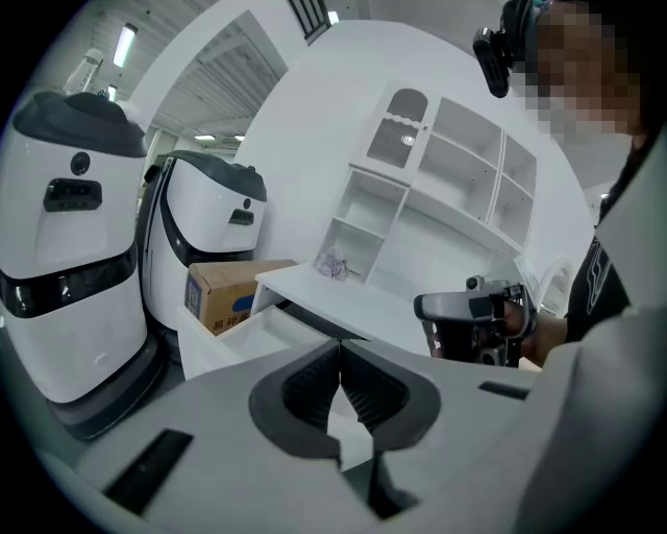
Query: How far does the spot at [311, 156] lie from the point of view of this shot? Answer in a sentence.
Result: It's roughly 37 inches from the lens.
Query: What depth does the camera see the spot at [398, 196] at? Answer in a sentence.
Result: It's roughly 29 inches from the lens.
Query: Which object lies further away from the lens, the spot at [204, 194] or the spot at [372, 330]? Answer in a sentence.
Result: It would be the spot at [204, 194].
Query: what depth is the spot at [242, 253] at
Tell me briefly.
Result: Roughly 31 inches from the viewpoint.
